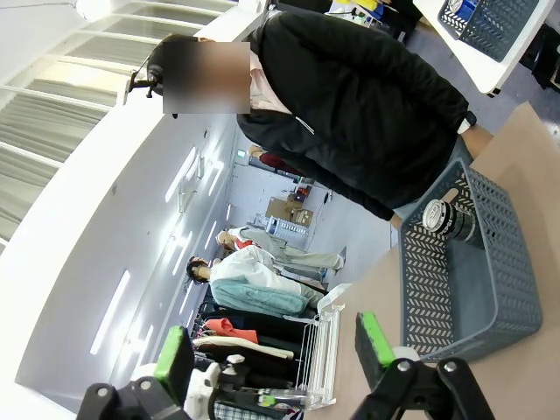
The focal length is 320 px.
* **viewer distance to the black jacket at x=350, y=114:** 68.4 centimeters
* **the spot at pixel x=402, y=69 depth:** 63.0 centimeters
* **depth to the spot at pixel x=338, y=109:** 69.0 centimeters
* **the spot at pixel x=260, y=95 observed depth:** 72.1 centimeters
* **measured depth of the spot at pixel x=374, y=126:** 69.3 centimeters
